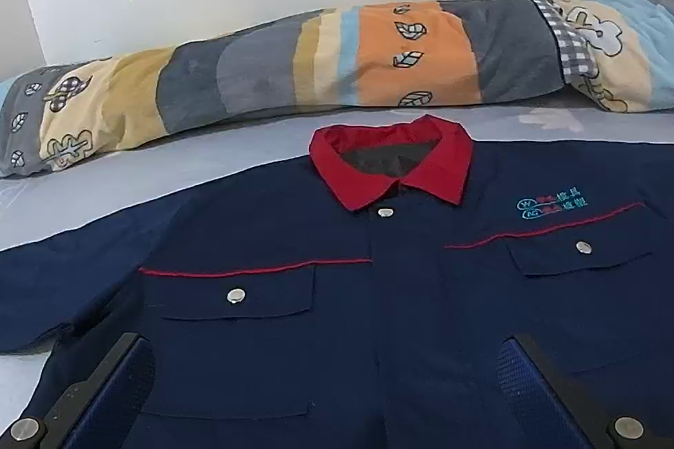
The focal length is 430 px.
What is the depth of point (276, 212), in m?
0.40
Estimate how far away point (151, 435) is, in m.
0.21
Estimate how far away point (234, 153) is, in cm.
55.1
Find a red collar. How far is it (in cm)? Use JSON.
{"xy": [443, 173], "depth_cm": 39.5}
